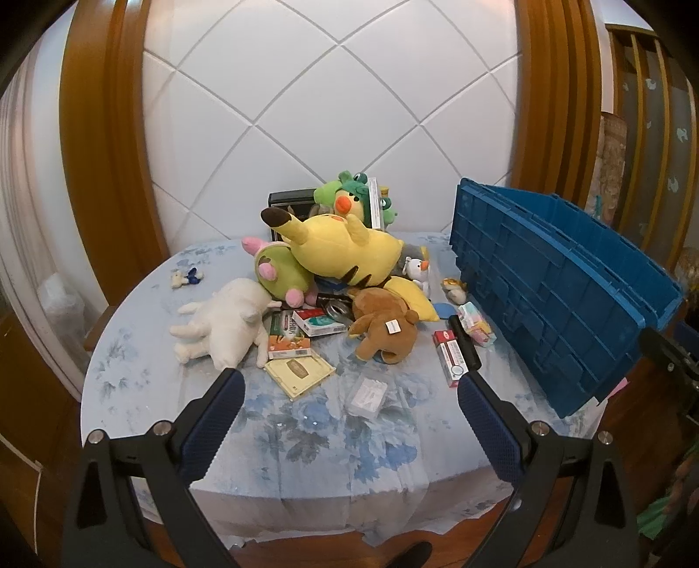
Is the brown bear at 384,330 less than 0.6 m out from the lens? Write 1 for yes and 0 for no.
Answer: 1
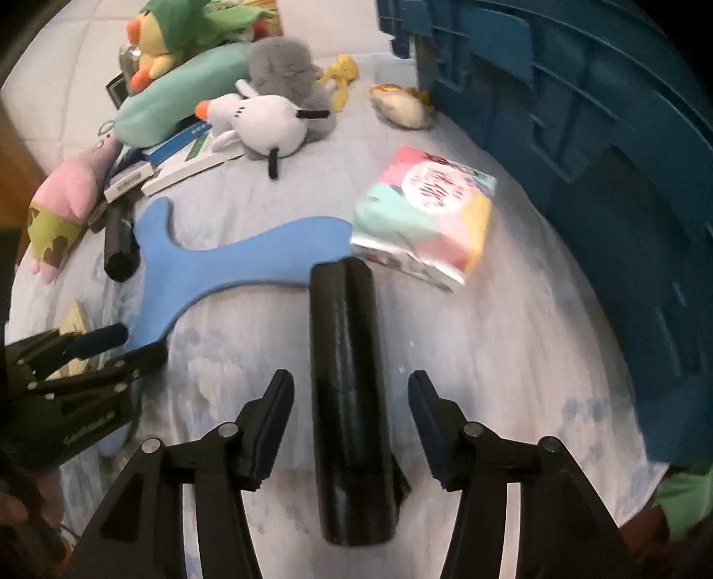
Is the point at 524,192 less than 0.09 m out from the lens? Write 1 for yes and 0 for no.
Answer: 0
